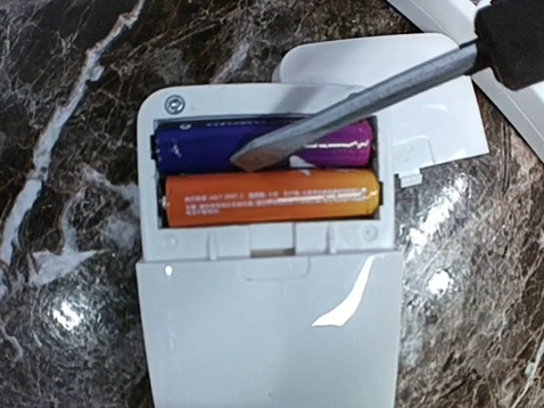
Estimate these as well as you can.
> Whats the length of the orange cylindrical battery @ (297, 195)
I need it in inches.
1.7 inches
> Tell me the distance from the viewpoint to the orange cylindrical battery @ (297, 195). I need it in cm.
7.5 centimetres
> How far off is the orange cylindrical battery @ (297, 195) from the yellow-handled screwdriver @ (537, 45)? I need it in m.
0.050 metres
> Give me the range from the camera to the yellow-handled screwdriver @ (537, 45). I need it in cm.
3.5 centimetres
